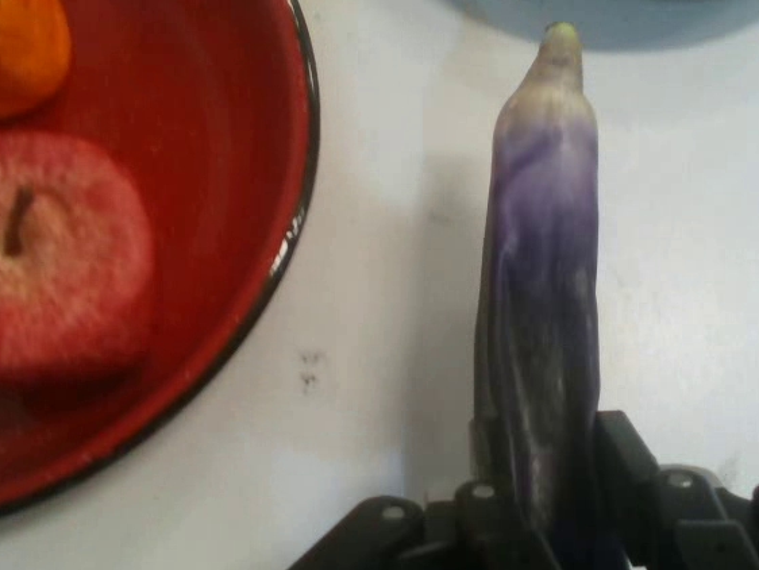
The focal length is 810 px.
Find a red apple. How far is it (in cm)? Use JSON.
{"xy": [60, 230], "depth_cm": 20.7}
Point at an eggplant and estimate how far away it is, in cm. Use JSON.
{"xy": [538, 327], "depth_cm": 17.9}
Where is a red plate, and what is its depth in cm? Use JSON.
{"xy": [195, 91], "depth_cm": 27.9}
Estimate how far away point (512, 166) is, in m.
0.19
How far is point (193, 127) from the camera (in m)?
0.28
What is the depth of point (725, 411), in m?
0.27
